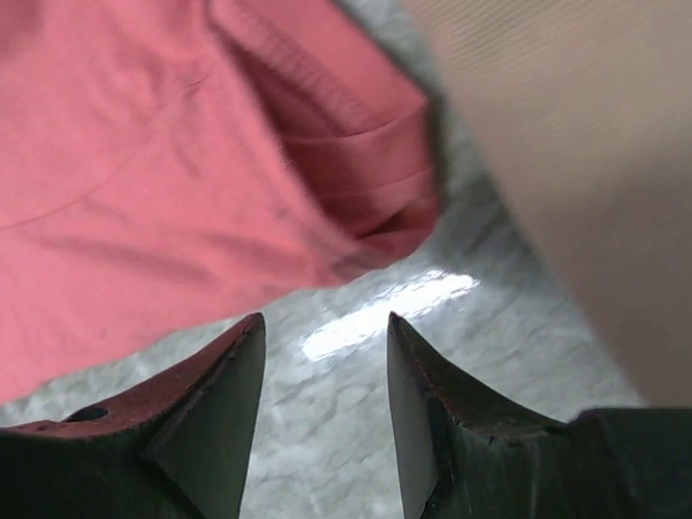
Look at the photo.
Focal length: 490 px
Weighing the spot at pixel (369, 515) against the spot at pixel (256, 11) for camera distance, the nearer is the spot at pixel (256, 11).
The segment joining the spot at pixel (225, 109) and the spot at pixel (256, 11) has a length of 31 mm.
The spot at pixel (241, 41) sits 151 mm from the camera.
